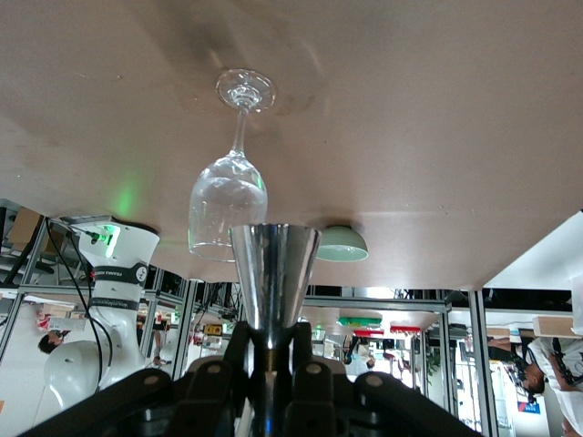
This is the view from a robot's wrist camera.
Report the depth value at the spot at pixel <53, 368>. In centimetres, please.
75.1
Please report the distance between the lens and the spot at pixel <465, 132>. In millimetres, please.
450
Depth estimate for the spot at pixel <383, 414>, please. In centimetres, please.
10.0
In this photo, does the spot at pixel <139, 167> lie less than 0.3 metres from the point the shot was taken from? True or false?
false
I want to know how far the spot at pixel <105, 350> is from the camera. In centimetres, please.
80.1
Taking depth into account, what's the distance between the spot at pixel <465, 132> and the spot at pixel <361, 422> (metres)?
0.434
